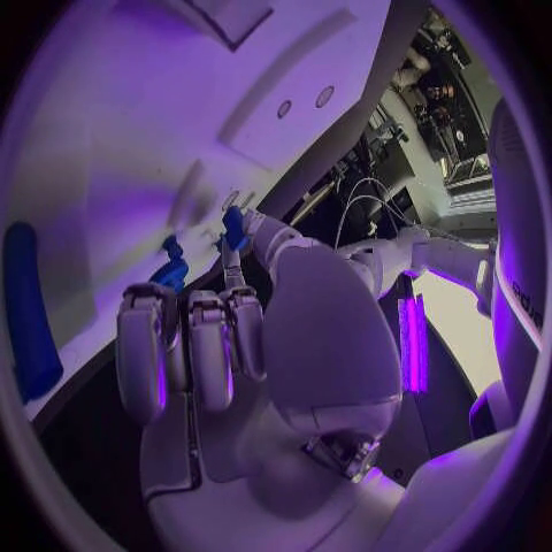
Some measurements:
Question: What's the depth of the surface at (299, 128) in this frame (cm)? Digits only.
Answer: 12.5

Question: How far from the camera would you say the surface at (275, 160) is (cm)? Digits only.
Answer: 15.2

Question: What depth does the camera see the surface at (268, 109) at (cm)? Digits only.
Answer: 7.9

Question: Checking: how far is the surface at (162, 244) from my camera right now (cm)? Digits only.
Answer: 11.8

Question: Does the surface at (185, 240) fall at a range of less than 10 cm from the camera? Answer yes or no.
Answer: No

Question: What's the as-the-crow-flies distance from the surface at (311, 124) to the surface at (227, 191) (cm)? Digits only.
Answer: 10.7

